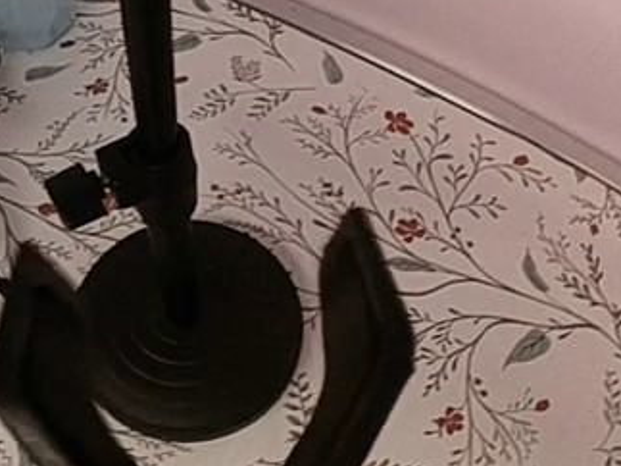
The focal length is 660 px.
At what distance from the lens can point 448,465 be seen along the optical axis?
292 mm

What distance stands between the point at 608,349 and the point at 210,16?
32.6cm

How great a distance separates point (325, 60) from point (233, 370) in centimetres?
21.8

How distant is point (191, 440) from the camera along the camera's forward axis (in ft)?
0.927

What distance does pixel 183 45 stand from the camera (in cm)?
41.0

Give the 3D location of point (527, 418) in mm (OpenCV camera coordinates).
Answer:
(110, 91, 307)

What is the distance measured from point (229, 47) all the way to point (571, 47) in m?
0.219

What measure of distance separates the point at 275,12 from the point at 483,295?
0.789 ft

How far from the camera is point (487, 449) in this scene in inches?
11.69

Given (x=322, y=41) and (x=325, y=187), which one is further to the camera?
(x=322, y=41)

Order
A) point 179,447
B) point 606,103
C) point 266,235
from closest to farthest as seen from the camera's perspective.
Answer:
1. point 179,447
2. point 266,235
3. point 606,103

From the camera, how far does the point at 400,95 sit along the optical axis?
40.5cm

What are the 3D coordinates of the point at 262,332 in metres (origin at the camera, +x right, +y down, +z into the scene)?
(-0.022, 0.046, 0.300)

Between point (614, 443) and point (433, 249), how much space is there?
0.468 feet

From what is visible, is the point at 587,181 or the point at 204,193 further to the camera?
the point at 587,181

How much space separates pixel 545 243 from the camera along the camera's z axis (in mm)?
360

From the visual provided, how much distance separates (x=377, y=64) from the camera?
42.0cm

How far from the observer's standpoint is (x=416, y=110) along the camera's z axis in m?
0.400

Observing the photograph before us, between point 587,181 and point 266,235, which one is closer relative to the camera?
point 266,235

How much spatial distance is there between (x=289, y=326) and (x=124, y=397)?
0.083 metres

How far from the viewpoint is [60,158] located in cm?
35.6

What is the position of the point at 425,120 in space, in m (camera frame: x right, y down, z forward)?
(0.071, -0.069, 0.397)

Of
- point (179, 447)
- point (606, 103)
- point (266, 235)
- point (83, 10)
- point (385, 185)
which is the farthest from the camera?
point (83, 10)
